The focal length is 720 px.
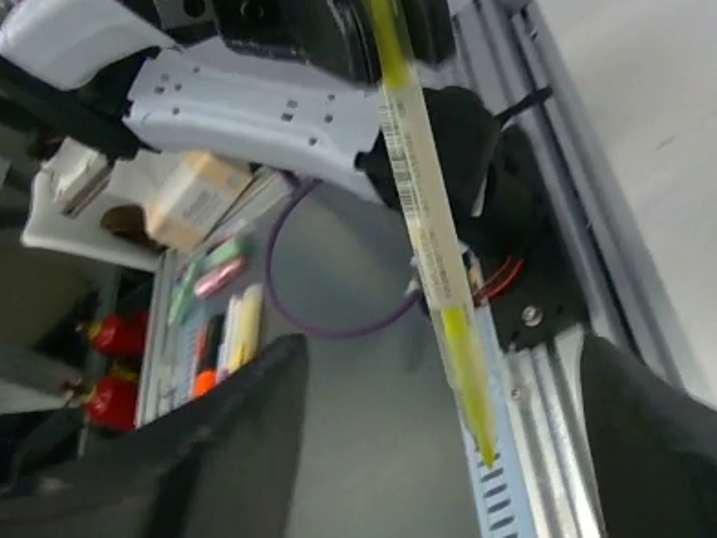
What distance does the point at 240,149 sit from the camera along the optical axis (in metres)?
0.51

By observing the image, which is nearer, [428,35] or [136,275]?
[428,35]

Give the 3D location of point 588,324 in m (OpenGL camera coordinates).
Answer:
(0.154, -0.037, -0.465)

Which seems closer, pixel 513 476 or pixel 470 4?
pixel 513 476

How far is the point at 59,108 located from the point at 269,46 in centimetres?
38.7

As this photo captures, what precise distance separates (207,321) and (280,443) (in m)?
0.74

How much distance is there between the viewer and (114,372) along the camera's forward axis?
84.95 inches

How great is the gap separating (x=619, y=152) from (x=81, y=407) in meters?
1.93

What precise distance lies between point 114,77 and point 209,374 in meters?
0.35

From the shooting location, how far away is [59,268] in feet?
8.74

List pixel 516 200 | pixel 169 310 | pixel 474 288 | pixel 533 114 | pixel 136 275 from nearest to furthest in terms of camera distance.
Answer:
pixel 516 200, pixel 474 288, pixel 533 114, pixel 169 310, pixel 136 275

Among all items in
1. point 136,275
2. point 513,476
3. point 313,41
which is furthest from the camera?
point 136,275

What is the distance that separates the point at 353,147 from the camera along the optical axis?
1.510 ft

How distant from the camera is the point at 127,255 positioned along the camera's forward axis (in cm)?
166.2

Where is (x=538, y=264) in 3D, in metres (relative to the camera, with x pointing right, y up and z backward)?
(0.131, 0.003, -0.507)

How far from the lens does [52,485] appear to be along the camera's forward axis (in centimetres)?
7.8

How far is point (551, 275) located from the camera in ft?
1.62

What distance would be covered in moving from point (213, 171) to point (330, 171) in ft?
1.51

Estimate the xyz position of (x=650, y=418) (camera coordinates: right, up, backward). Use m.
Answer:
(0.039, -0.020, -0.093)

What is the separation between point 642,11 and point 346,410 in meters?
0.41

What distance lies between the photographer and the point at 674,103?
485 mm

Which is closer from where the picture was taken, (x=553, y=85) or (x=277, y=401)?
(x=277, y=401)

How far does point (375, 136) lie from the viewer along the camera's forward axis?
458mm
